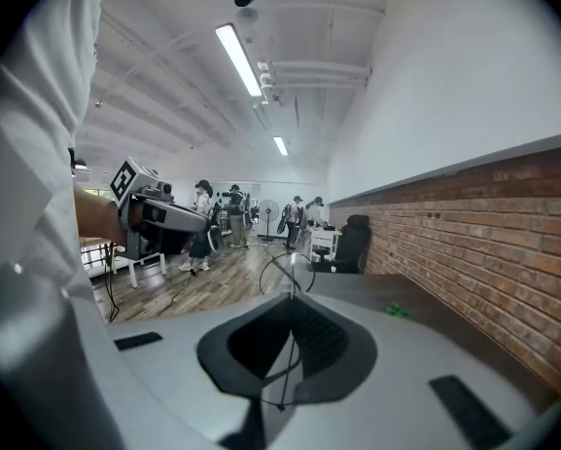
Please report the distance between the lens and the spot at (236, 148). (in metres) Round it.
=> 5.0
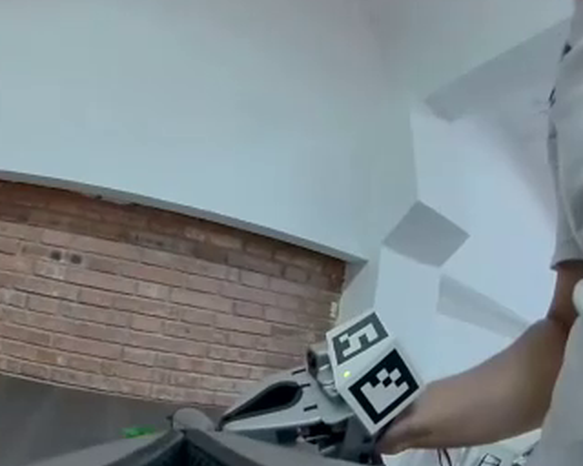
Please report the distance between the lens and the brick wall @ (50, 310). (in metres) Round it.
=> 0.6
